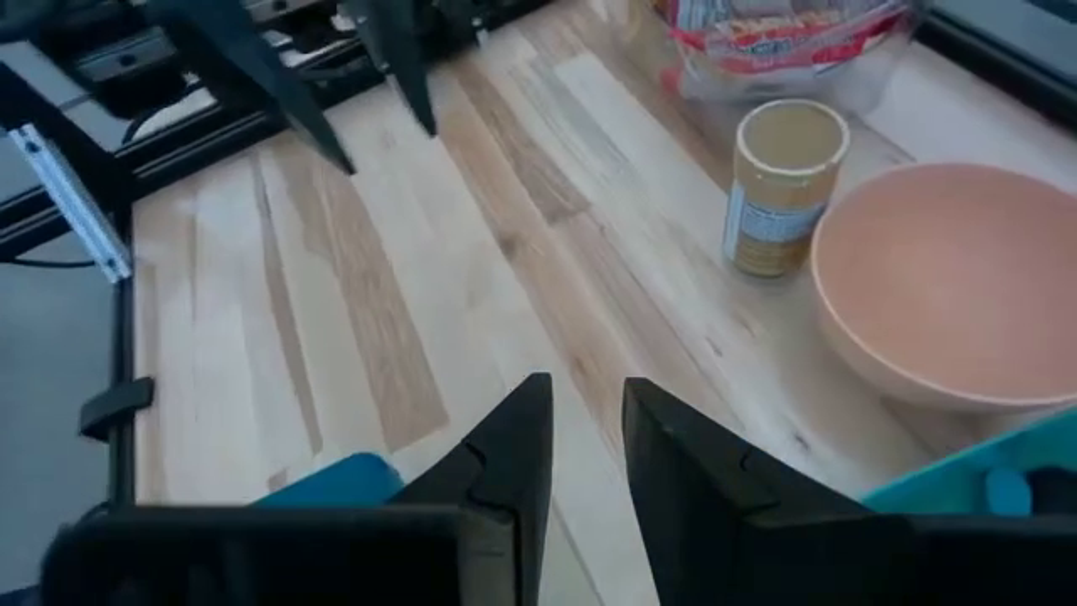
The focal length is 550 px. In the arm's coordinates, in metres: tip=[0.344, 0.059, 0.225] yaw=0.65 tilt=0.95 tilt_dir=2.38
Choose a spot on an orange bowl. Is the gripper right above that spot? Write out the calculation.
Orange bowl: pixel (944, 249)
Going straight down, the gripper lands at: (652, 567)
Gap right in the picture ~ 0.201 m
Gap up in the picture ~ 0.170 m
Picture right, in the arm's axes = (cos(yaw), sin(yaw)) = (cos(0.65), sin(0.65)) = (0.796, 0.605)
Picture up, in the arm's axes = (-sin(yaw), cos(yaw)) = (-0.605, 0.796)
Move = gap right * picture right + gap up * picture up = 0.201 * (0.796, 0.605) + 0.170 * (-0.605, 0.796) = (0.057, 0.257) m
Target = tip + move = (0.344, 0.059) + (0.057, 0.257) = (0.401, 0.316) m
Length of the move = sqrt(0.057**2 + 0.257**2) = 0.263 m
Lined up (within 0.02 m)? 0.263 >= 0.02, so no
